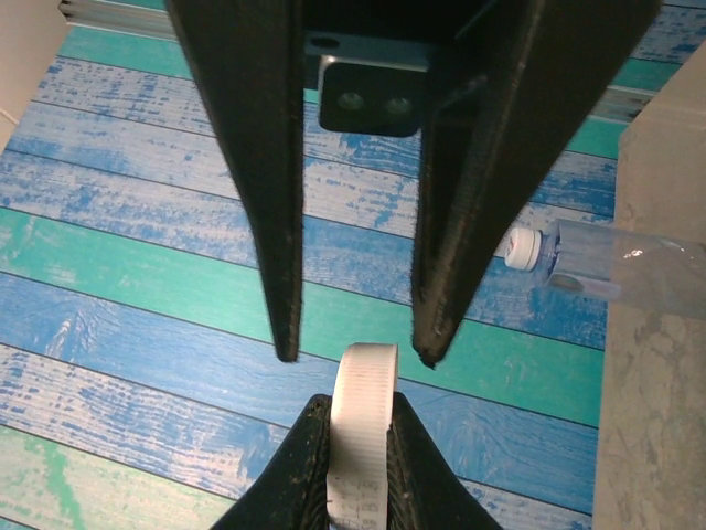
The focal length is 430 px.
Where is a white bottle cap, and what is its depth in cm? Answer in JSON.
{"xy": [364, 424], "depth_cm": 7.7}
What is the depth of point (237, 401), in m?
0.553
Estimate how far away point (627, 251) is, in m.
0.305
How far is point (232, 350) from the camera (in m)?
0.574
